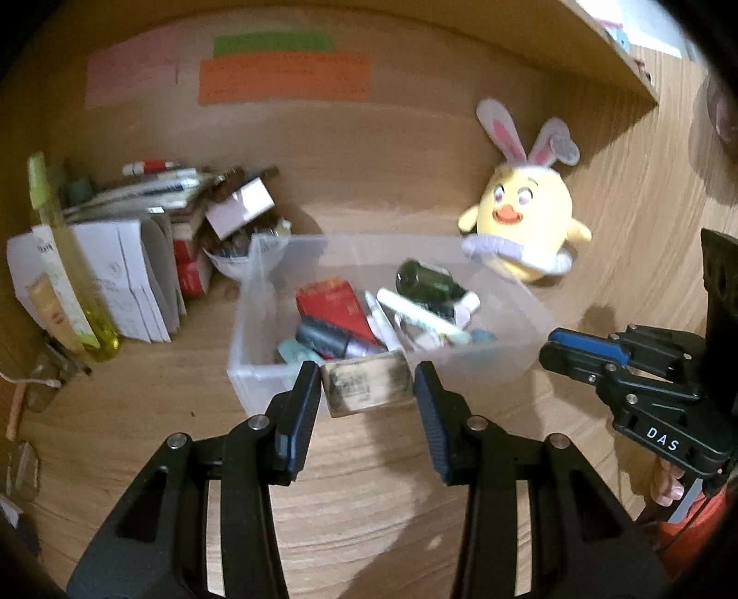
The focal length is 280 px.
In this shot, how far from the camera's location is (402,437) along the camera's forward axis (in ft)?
0.658

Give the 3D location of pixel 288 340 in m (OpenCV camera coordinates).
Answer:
(-0.070, 0.037, 0.237)

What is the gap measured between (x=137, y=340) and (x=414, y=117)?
43.5 cm

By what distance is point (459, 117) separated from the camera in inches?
13.25

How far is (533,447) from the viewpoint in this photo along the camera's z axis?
6.9 cm

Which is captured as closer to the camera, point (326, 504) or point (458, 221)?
point (326, 504)

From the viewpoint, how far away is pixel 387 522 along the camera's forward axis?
0.478ft

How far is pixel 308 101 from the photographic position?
0.276m

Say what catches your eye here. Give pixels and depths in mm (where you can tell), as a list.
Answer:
- clear plastic bin (258,360)
- red box (334,302): 270 mm
- yellow-green spray bottle (69,267)

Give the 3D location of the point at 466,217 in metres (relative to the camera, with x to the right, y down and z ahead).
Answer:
(0.160, -0.133, 0.434)

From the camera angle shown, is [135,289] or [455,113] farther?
[455,113]

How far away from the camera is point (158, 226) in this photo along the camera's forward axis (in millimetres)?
199

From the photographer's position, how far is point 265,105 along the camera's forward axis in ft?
0.865

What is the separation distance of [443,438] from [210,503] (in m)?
0.175

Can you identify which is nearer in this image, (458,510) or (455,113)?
(458,510)

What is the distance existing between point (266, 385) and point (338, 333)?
0.087 meters

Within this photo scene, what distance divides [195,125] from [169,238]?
15.1 centimetres

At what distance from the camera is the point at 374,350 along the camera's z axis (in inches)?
9.00
